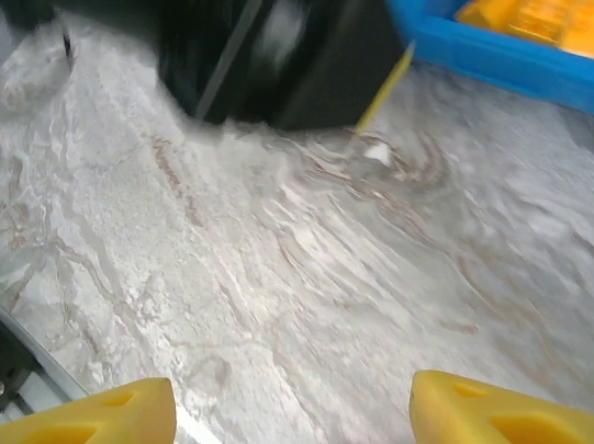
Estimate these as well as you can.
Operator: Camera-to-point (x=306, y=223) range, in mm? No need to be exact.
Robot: 346
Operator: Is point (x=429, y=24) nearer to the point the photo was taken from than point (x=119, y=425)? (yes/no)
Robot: No
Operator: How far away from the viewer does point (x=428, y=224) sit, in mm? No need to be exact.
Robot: 318
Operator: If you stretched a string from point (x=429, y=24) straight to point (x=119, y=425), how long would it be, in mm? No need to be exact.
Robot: 331
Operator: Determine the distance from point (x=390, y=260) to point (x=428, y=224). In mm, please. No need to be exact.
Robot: 39
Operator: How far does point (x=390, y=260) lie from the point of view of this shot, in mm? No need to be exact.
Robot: 315
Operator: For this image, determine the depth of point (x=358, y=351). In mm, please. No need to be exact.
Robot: 297
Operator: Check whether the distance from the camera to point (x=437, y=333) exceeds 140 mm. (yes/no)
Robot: Yes
